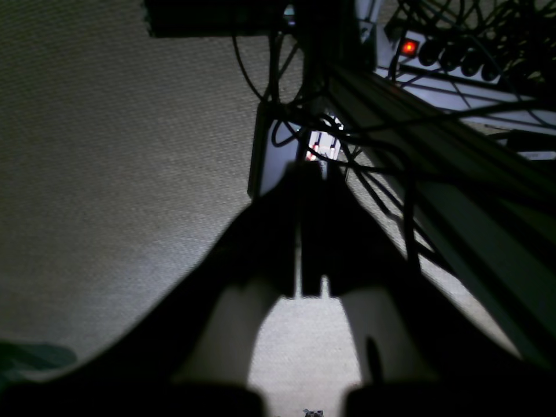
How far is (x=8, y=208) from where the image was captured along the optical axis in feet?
2.20

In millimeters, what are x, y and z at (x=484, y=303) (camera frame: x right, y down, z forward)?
(107, 49, 151)

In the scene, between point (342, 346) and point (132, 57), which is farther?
point (342, 346)

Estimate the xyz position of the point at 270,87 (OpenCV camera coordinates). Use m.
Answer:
(-0.010, -0.209, 0.549)

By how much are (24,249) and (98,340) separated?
12.49 inches

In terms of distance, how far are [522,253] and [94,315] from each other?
94.3cm

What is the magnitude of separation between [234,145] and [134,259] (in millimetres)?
364

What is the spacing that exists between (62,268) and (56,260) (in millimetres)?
24

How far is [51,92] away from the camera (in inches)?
22.05

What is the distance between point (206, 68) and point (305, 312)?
656 millimetres

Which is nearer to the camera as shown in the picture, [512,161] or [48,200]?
[512,161]

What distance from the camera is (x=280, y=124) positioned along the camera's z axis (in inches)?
21.69

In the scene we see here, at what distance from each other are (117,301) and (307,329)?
506mm

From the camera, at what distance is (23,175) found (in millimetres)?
635

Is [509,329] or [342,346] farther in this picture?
[342,346]

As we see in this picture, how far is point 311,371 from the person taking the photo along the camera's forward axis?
1034 mm

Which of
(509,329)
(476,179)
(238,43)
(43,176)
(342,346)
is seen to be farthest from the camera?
(342,346)

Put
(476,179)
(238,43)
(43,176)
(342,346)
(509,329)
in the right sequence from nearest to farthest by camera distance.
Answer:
1. (509,329)
2. (476,179)
3. (238,43)
4. (43,176)
5. (342,346)

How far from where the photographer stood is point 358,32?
1.473ft

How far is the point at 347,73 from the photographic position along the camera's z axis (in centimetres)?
40.2

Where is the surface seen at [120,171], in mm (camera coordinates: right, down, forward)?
(-296, -70, 636)

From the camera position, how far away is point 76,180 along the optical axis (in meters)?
0.64

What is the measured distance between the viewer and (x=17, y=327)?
33.40 inches
